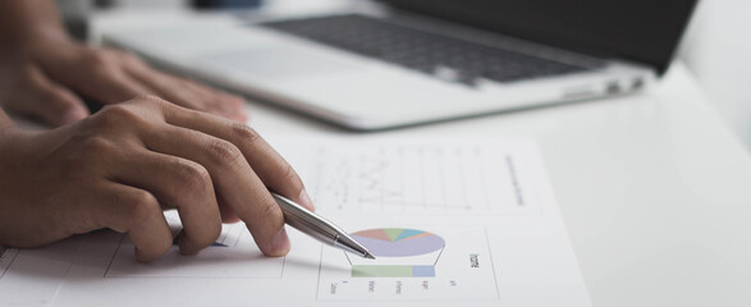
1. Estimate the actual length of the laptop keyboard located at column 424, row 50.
It comes to about 0.235 meters.
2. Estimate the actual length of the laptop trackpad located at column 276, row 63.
It comes to about 0.107 meters.
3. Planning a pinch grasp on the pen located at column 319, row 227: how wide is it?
About 0.009 meters, judging by the image.
